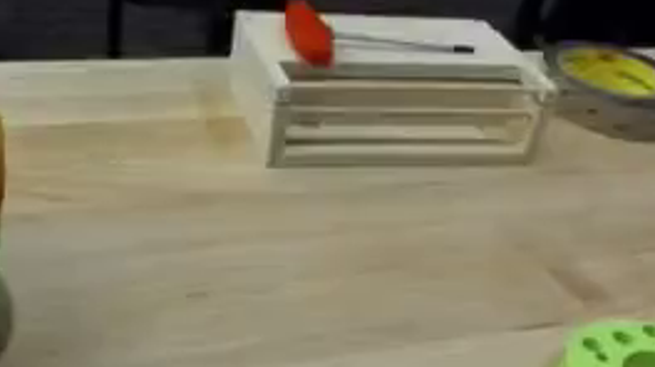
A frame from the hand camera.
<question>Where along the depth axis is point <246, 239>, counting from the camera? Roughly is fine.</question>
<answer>~48 cm</answer>
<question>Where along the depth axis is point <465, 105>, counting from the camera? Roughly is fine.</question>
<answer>~60 cm</answer>
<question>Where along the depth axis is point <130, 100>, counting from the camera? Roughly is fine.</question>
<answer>~59 cm</answer>
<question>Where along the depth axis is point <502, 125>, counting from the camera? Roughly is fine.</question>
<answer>~62 cm</answer>
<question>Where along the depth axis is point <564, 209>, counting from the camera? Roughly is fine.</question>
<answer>~57 cm</answer>
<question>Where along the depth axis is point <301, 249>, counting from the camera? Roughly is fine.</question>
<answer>~48 cm</answer>
